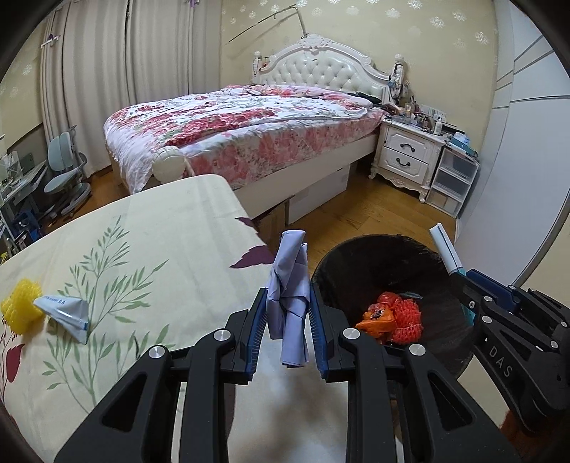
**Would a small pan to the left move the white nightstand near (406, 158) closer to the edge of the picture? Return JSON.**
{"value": "yes"}

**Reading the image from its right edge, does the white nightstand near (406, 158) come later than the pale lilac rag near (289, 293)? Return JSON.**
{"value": "no"}

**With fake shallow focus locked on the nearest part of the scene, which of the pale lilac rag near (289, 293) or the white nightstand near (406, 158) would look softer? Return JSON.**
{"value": "the white nightstand"}

